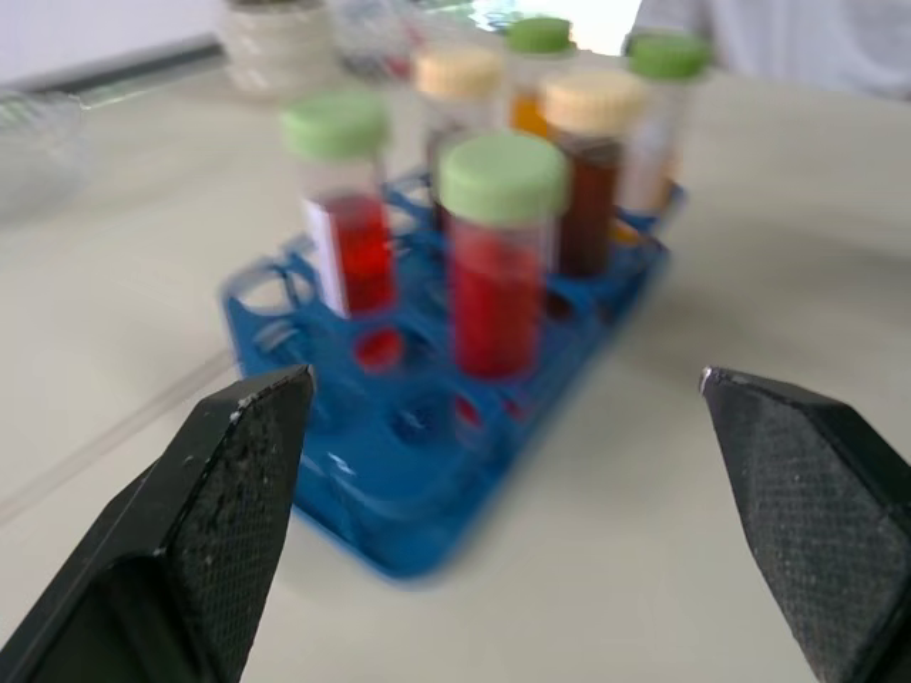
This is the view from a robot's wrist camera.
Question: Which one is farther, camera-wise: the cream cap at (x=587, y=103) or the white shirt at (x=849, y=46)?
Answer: The white shirt.

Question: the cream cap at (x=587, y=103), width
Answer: 3.6 centimeters.

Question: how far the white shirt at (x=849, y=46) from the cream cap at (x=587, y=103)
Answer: 77.2 centimeters.

